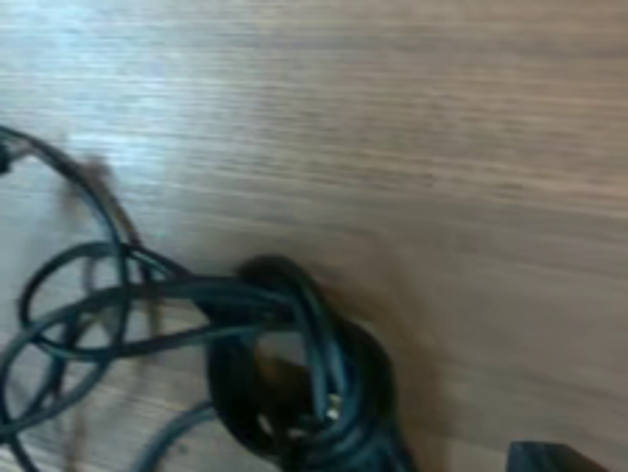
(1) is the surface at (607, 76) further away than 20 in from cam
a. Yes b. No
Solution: b
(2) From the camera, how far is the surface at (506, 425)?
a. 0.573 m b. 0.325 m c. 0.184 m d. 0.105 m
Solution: b
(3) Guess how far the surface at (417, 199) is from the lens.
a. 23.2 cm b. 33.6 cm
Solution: b
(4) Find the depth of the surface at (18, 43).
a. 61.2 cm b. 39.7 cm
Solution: b
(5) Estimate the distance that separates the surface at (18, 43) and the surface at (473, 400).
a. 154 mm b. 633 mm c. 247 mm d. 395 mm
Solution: c
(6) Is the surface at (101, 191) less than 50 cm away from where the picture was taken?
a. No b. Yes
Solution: b
